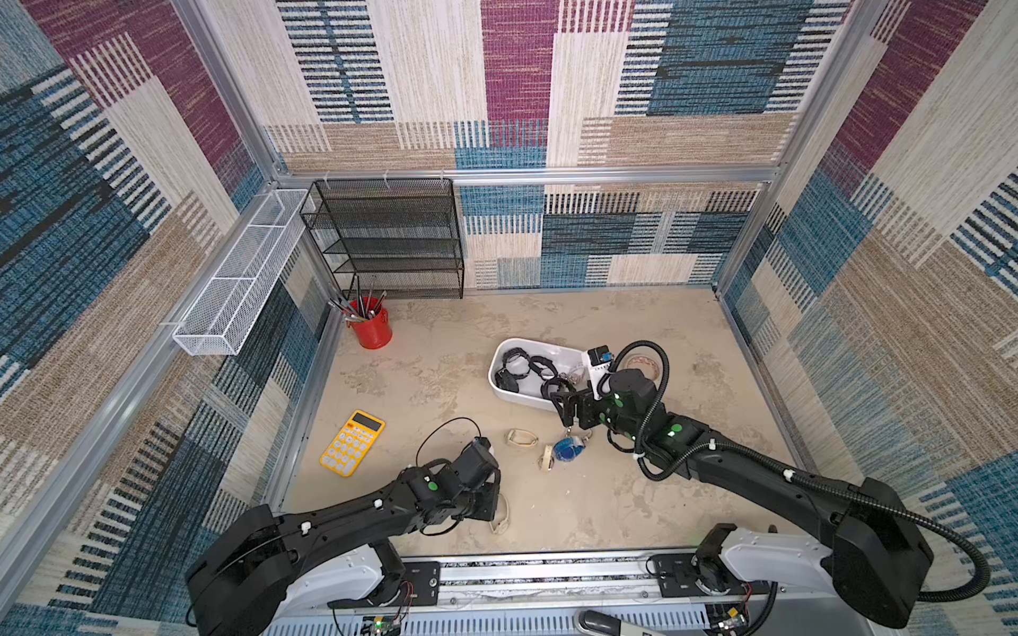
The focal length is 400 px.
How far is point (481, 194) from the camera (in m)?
1.019
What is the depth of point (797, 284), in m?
0.937
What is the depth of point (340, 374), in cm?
105.2
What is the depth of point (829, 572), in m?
0.470
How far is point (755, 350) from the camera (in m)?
1.112
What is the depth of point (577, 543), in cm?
79.8
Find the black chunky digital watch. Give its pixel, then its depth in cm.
(505, 380), 96.2 cm
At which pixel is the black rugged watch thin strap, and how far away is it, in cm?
(516, 361), 106.8 cm
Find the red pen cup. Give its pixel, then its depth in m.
(375, 333), 1.103 m
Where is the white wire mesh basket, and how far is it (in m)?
(242, 282), 0.780 m
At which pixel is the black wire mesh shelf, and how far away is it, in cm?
(393, 237), 112.1 cm
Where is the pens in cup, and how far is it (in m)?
(358, 310), 1.068 m
